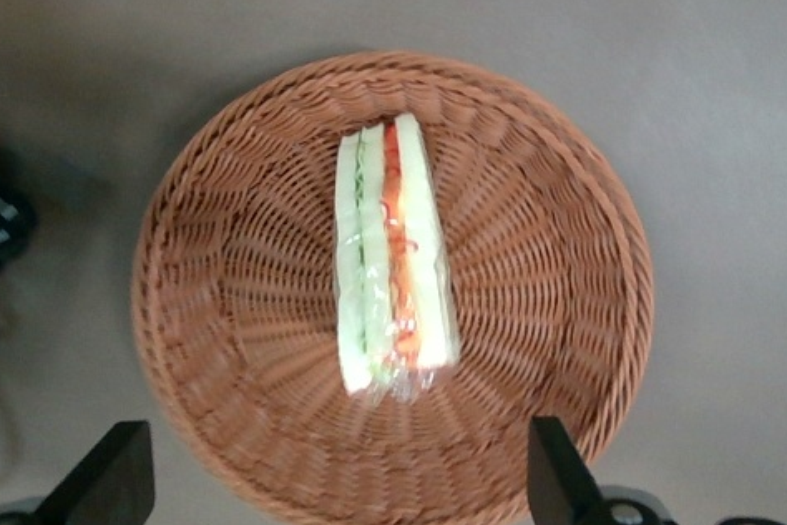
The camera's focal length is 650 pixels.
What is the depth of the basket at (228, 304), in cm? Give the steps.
Actual size ≈ 28.8 cm
Edge pixels: (199, 454), (587, 139)
Size in pixels = √((587 − 199)² + (454 − 139)²) = 500 px
Distance = focal length × actual size / size in pixels = 650 × 28.8 / 500 = 37.4 cm
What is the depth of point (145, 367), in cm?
37.3
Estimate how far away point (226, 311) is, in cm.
40.8
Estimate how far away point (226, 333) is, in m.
0.410
